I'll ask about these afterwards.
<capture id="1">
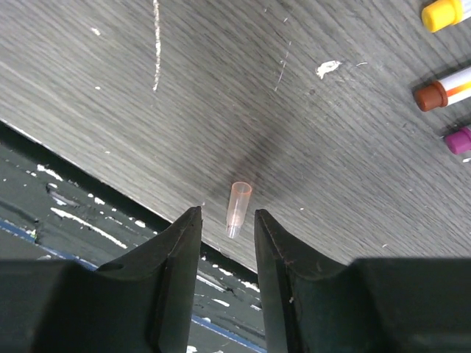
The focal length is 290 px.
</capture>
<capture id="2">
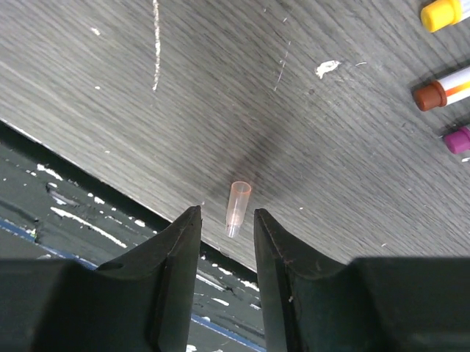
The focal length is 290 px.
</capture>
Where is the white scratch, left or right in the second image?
right

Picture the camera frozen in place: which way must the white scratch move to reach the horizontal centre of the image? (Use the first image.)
left

